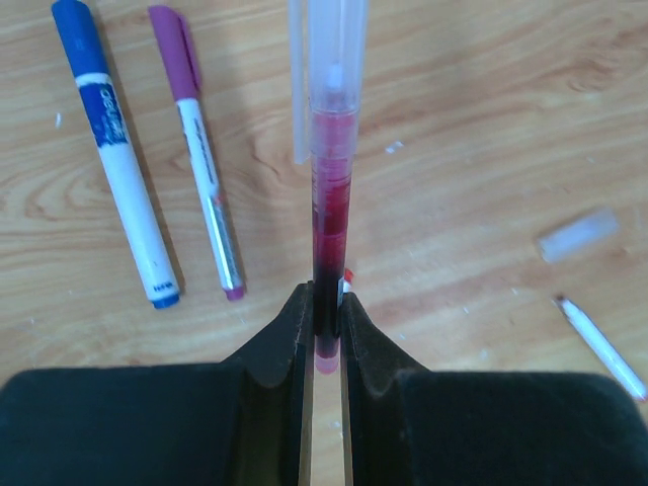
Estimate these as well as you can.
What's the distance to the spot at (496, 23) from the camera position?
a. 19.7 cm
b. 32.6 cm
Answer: a. 19.7 cm
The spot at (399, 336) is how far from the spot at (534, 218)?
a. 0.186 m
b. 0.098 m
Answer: b. 0.098 m
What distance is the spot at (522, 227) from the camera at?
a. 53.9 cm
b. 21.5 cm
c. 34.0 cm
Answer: b. 21.5 cm
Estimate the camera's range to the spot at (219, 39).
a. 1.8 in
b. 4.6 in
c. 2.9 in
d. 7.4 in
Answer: d. 7.4 in
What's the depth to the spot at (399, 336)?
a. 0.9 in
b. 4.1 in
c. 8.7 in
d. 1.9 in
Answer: c. 8.7 in
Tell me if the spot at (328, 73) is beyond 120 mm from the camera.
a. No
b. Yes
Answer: a. No
